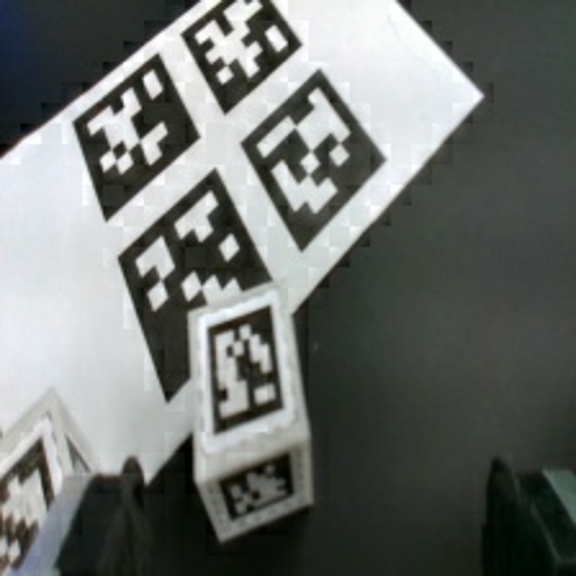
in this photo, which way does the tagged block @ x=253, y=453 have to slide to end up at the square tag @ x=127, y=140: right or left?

left

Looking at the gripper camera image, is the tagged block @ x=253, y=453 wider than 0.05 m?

no

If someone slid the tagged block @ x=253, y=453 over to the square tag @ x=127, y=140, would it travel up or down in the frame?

up

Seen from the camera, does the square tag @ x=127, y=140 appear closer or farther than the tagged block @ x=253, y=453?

farther

